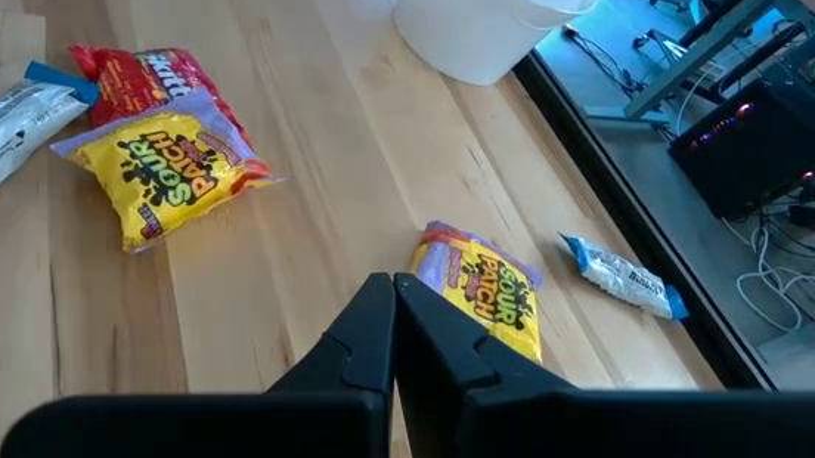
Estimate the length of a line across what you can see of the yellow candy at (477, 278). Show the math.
Actual size ≈ 7.1 cm
Opposite edges: (420, 239), (537, 319)
Size in the image = √((537 - 420)² + (319 - 239)²) = 142 px
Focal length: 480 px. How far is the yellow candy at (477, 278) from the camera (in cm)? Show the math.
Depth = focal length × actual size / size in the image = 480 × 7.1 / 142 = 24.0 cm
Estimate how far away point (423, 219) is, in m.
0.281
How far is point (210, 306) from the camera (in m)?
0.201
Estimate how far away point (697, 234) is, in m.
2.151
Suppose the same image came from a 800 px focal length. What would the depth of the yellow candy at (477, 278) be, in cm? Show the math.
Depth = focal length × actual size / size in the image = 800 × 7.1 / 142 = 40.0 cm
